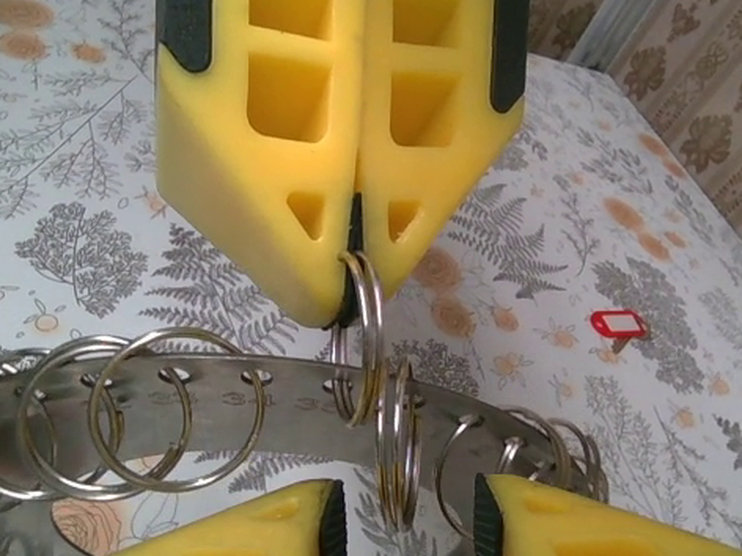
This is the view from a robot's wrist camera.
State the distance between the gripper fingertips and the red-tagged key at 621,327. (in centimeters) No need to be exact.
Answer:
It measures 38cm.
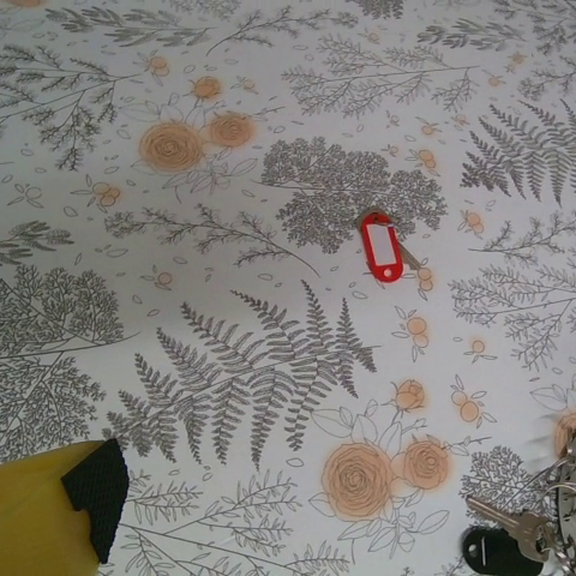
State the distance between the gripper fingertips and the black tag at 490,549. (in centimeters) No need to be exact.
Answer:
It measures 21cm.
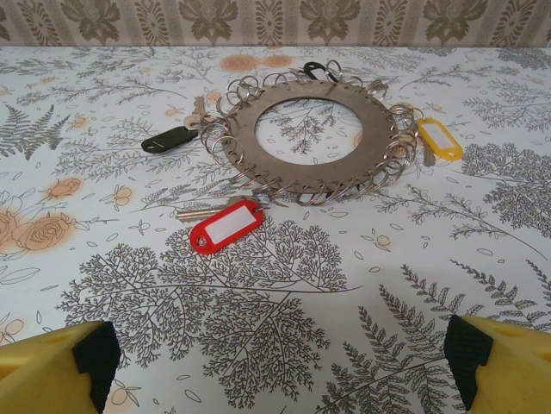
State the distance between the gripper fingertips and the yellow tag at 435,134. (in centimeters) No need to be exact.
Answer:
It measures 23cm.
